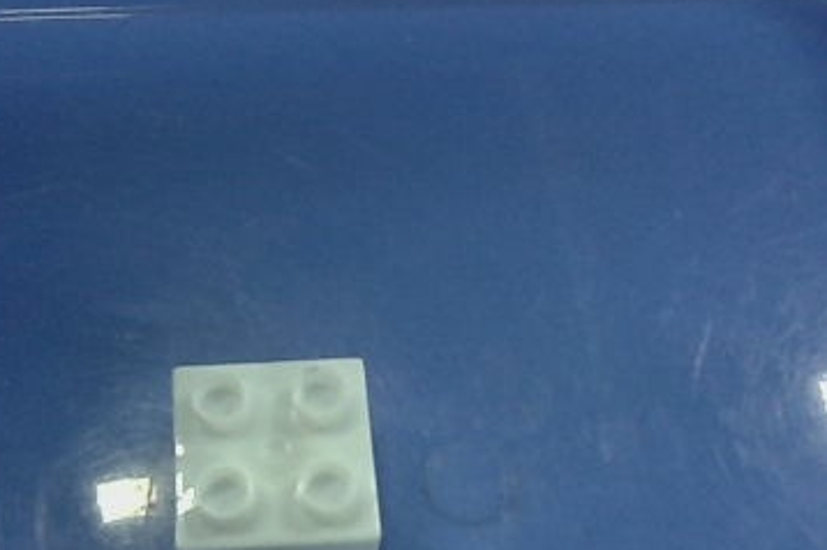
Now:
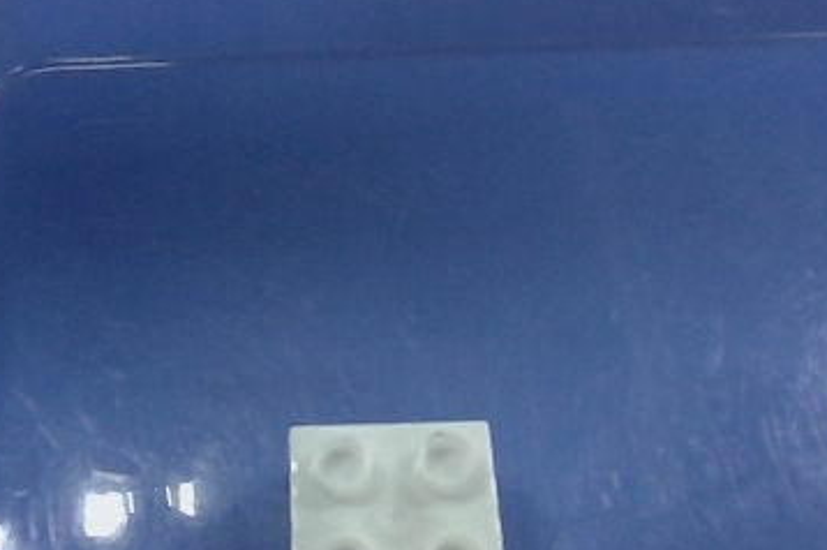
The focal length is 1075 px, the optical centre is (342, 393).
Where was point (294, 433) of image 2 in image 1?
[178, 373]
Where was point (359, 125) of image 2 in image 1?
[257, 82]
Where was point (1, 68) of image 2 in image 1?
out of view
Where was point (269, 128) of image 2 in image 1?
[169, 84]
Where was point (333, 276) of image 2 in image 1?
[228, 224]
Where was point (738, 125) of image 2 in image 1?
[621, 83]
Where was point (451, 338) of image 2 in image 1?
[340, 283]
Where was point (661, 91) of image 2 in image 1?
[550, 50]
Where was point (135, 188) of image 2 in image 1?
[37, 141]
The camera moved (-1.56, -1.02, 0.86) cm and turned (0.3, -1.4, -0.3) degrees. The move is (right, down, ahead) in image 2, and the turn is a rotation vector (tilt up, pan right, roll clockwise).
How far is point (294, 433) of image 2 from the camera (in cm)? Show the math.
Same point in image 1: (178, 373)
Lens distortion: small
With the camera's turn undone = (178, 373) rotated by (-0.3, 1.4, 0.3) degrees = (205, 378)
Parallax in x = 205 − 294 = -89 px
Pixels from centre = 205 − 342 = -137 px
Depth = (focal length × move right − pixels from centre × move ahead) ÷ parallax = (1075 × (-1.56) − (-137) × 0.86) ÷ (-89) = (-1677 − (-117.82)) ÷ (-89) = -1559.18 ÷ (-89) = 17.5 cm
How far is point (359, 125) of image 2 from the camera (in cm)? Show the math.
Same point in image 1: (257, 82)
Lens distortion: small
With the camera's turn undone = (257, 82) rotated by (-0.3, 1.4, 0.3) degrees = (285, 88)
Parallax in x = 285 − 359 = -74 px
Pixels from centre = 285 − 342 = -57 px
Depth = (focal length × move right − pixels from centre × move ahead) ÷ parallax = (1075 × (-1.56) − (-57) × 0.86) ÷ (-74) = (-1677 − (-49.02)) ÷ (-74) = -1627.98 ÷ (-74) = 22.0 cm
